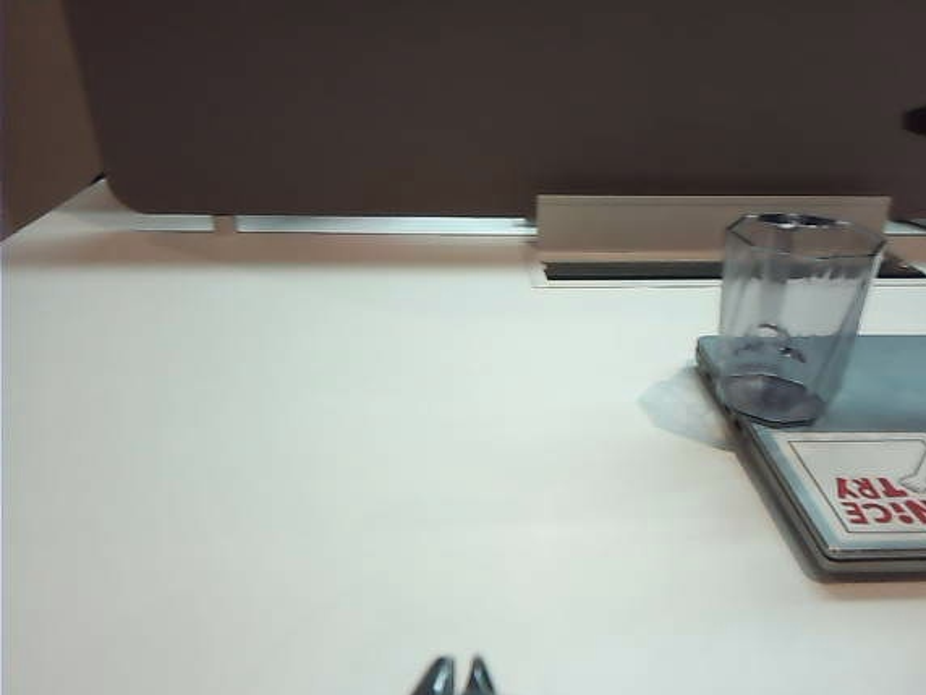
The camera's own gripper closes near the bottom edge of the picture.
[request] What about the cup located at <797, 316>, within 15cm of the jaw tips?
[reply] No
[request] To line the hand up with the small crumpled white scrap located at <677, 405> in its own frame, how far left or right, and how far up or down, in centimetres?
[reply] Go 10.1cm right and 16.2cm down.
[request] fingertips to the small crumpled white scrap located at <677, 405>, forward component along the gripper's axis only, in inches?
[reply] Estimated 13.9in.
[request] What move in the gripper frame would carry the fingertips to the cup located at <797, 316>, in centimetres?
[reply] It's 15.2cm right, 8.1cm down and 30.9cm forward.
